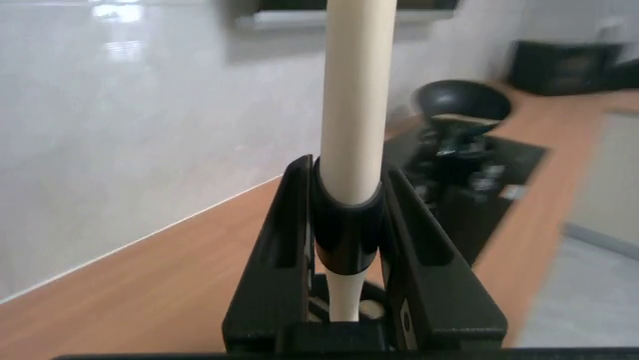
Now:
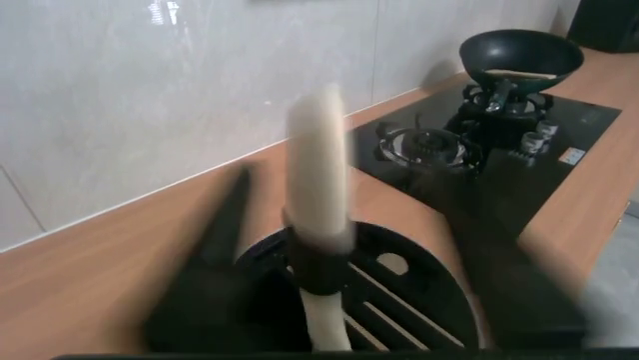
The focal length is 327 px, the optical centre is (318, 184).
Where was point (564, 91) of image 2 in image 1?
[502, 132]
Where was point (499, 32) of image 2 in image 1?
[445, 82]
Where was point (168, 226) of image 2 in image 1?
[150, 276]
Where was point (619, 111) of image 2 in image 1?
[549, 149]
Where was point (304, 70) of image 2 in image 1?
[275, 121]
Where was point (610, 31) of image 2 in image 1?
[536, 77]
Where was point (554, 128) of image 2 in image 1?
[495, 167]
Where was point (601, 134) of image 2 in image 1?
[534, 171]
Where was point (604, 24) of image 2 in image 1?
[531, 71]
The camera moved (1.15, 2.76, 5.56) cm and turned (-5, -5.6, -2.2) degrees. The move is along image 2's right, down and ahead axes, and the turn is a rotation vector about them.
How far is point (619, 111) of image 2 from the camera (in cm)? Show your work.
In image 1: (549, 149)
Lens distortion: too large to triangulate
Depth ≈ 76.8 cm
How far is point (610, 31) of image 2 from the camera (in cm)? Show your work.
In image 1: (536, 77)
Lens distortion: too large to triangulate
Depth ≈ 115.2 cm
